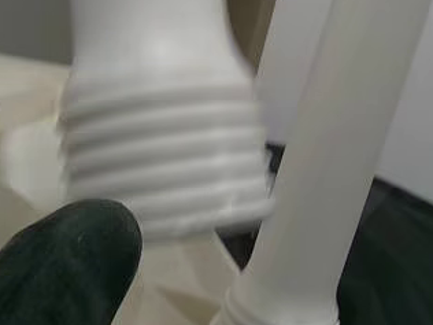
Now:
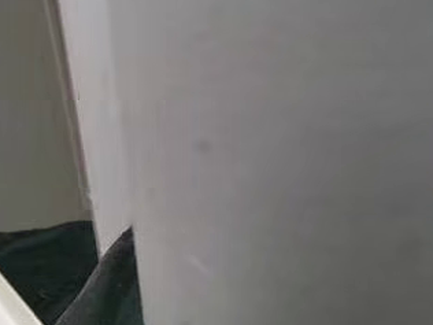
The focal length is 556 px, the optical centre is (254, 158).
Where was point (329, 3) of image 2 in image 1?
out of view
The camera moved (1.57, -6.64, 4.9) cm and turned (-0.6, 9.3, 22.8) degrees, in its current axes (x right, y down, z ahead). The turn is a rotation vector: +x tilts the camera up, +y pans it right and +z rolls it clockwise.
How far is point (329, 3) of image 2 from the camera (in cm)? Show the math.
Same point in image 1: out of view, so can't triangulate
Depth ≈ 4.8 cm
